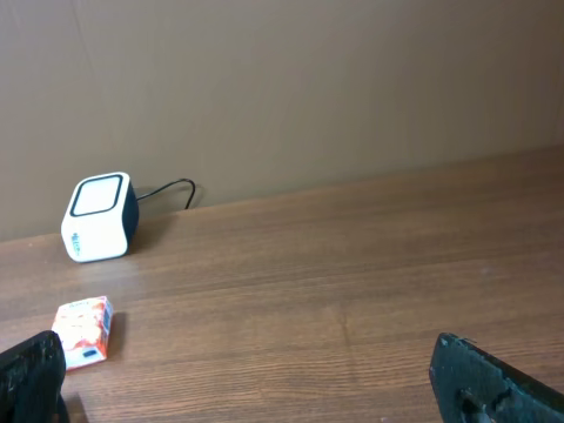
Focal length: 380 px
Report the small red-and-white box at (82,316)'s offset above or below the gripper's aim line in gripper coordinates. 0.183 meters down
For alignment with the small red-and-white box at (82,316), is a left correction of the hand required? Yes
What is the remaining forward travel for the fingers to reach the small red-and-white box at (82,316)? 0.228 meters
